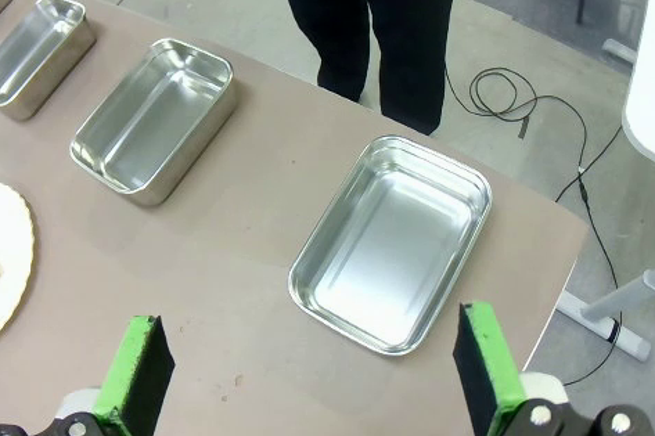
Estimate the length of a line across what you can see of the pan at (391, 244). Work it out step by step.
Physical size ≈ 13.5 cm
Edges: (327, 208), (455, 278)
Size in pixels = √((455 - 327)² + (278 - 208)²) = 146 px
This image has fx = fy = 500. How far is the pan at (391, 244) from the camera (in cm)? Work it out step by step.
Distance from the camera = focal length · physical size / size in pixels = 500 · 13.5 / 146 = 46.2 cm
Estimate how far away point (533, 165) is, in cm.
140.3
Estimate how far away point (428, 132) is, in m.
1.371
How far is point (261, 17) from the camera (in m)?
1.822
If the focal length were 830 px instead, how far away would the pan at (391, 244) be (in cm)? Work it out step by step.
Distance from the camera = focal length · physical size / size in pixels = 830 · 13.5 / 146 = 76.7 cm
